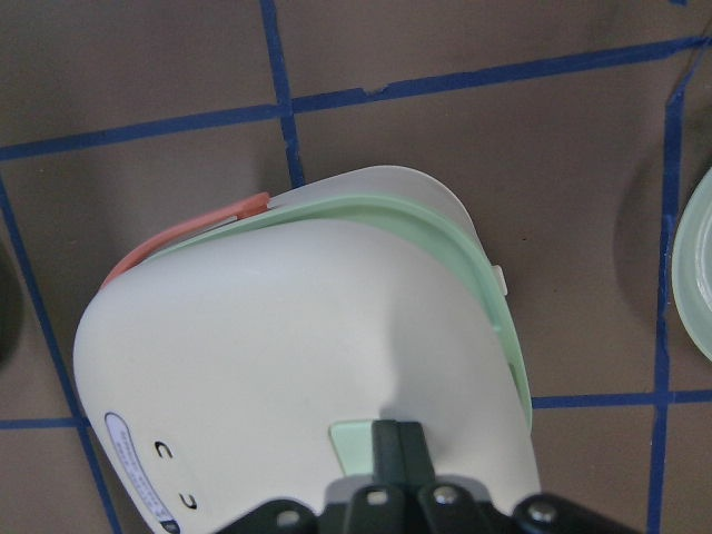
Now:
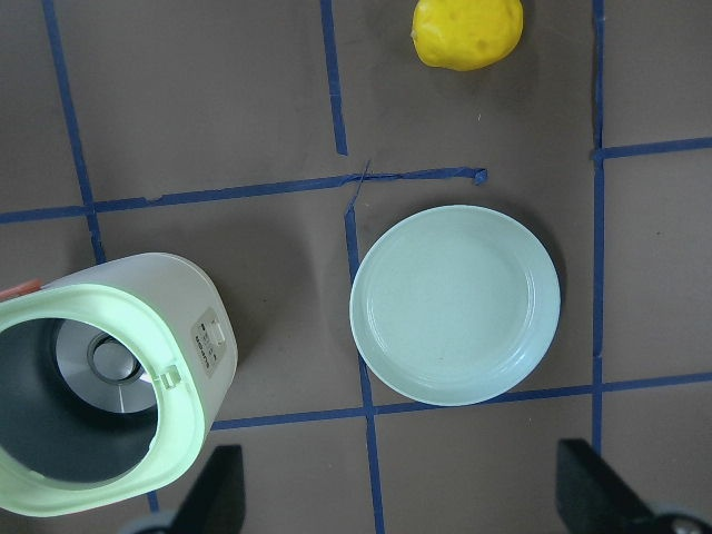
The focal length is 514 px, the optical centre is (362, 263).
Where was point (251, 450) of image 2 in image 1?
hidden
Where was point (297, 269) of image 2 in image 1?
[580, 192]
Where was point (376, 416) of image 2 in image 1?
[671, 406]
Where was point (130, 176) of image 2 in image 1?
[344, 56]
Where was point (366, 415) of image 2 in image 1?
[656, 403]
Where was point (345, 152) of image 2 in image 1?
[682, 1]
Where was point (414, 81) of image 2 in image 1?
out of view
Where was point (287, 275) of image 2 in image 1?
[564, 200]
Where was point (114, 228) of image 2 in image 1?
[317, 135]
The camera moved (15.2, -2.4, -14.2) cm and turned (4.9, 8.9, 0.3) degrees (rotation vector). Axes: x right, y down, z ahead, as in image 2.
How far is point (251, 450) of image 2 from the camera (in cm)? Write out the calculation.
Match in image 1: hidden, so can't triangulate
Depth by eye ≈ 54.3 cm
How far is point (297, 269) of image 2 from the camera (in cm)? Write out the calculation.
Match in image 1: (580, 192)
Lens distortion: small
Without the rotation = (580, 192) rotated by (-4.9, -8.9, -0.3) degrees = (489, 238)
Parallax in x = 489 - 297 = 192 px
Pixels from centre = 489 - 362 = 127 px
Depth = (focal length * move right - pixels from centre * move ahead) / parallax = (514 * 15.2 - 127 * (-14.2)) / 192 = (7812.8 - (-1803.4)) / 192 = 9616.2 / 192 = 50.1 cm
